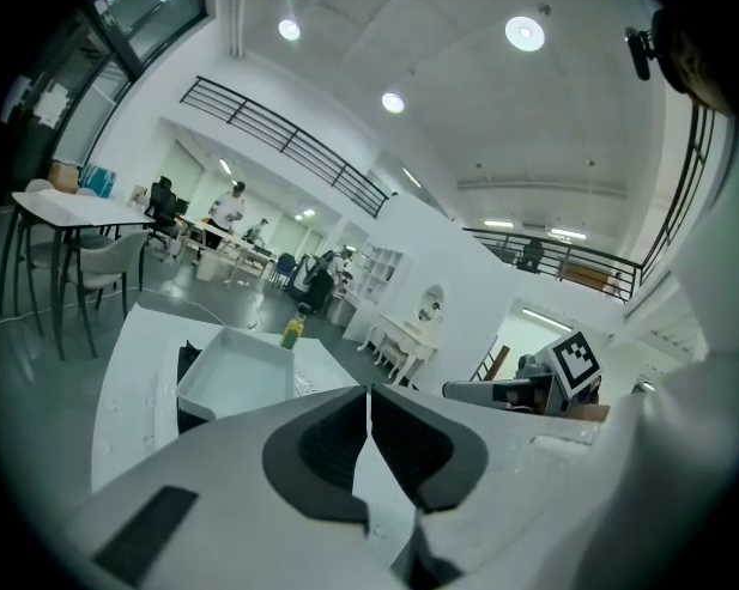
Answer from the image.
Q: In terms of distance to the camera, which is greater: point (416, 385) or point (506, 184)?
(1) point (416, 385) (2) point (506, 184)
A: 2
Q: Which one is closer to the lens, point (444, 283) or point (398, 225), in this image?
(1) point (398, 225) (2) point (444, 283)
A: 2
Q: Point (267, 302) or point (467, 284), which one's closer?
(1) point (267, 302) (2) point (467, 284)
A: 2
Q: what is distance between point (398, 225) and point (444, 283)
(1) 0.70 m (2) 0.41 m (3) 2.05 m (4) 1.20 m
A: 3
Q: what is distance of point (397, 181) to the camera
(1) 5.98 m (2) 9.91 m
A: 1
